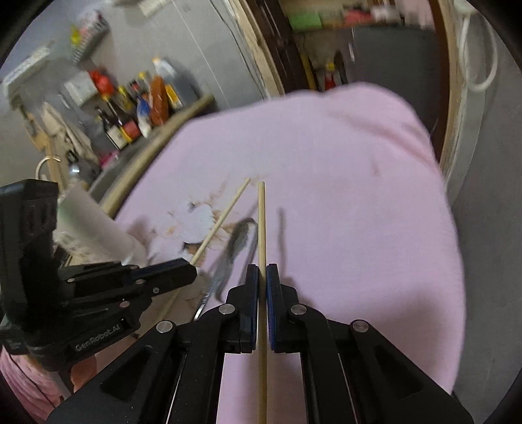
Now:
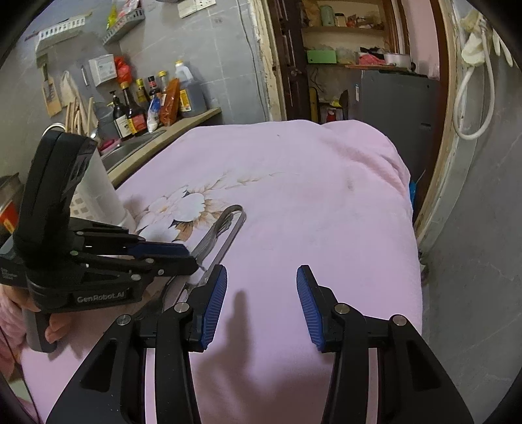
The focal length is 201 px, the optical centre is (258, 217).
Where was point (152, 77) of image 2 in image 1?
[133, 81]
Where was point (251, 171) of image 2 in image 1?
[257, 166]
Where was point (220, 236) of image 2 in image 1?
[238, 257]
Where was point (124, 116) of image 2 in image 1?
[115, 127]
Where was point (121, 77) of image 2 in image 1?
[102, 90]
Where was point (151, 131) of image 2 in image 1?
[146, 136]
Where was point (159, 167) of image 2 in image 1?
[159, 176]
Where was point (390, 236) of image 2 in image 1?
[429, 233]
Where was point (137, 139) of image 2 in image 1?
[134, 147]
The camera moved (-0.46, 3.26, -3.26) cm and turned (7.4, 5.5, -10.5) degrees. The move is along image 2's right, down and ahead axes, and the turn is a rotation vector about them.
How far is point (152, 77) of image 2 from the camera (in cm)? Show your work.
In image 1: (133, 81)
Lens distortion: too large to triangulate
Depth ≈ 65.5 cm
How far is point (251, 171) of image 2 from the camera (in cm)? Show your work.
In image 1: (257, 166)
Lens distortion: small
Without the rotation = (257, 166) rotated by (-7.4, -5.5, 10.5) degrees = (245, 192)
Disparity in y = 192 - 171 = 21 px
Pixels from centre = 192 - 217 = -25 px
Depth = (focal length × move down - pixels from centre × move ahead) / disparity = (201 × 3.26 - (-25) × (-3.26)) / 21 = (655.26 - 81.5) / 21 = 573.76 / 21 = 27.3 cm
